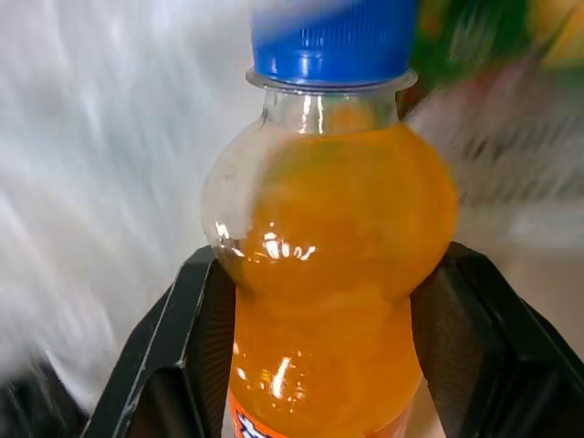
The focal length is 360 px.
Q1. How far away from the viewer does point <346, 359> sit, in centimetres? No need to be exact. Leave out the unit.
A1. 8

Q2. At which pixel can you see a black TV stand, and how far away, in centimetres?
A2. no black TV stand in view

